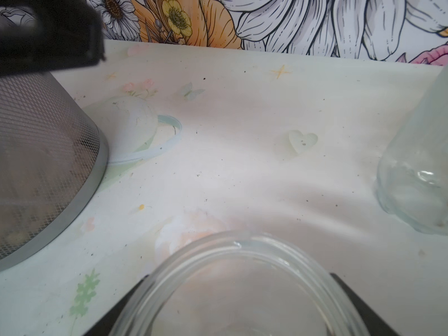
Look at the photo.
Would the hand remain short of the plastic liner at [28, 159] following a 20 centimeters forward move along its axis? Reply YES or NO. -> NO
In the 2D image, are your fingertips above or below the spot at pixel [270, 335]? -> above
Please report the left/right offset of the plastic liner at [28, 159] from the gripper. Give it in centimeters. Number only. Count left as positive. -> 19.1
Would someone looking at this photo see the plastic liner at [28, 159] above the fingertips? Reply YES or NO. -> YES
